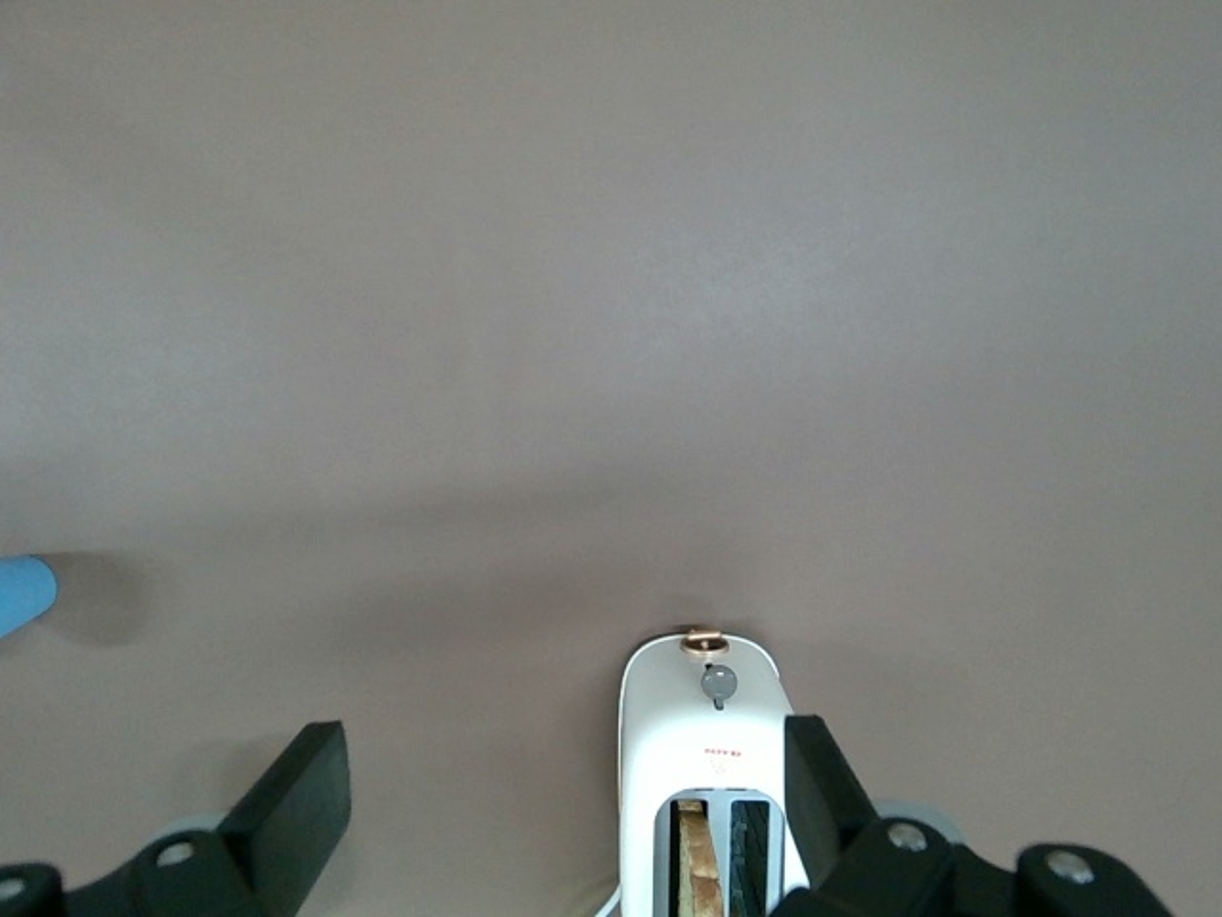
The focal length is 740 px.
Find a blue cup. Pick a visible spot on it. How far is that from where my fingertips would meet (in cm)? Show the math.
Where the fingertips would meet: pixel (567, 730), depth ≈ 16.4 cm
Blue cup: pixel (27, 581), depth ≈ 62.9 cm
Ahead = object depth − fingertip depth = 62.9 − 16.4 = 46.5 cm
Right of the fingertips ≈ -49.5 cm
Down from the fingertips ≈ 4.4 cm
Straight-line distance = √(ahead² + right² + down²) = √(46.5² + (-49.5)² + 4.4²) = 68.1 cm
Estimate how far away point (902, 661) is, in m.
0.645
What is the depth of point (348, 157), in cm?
60.9
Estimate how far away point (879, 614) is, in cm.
64.0
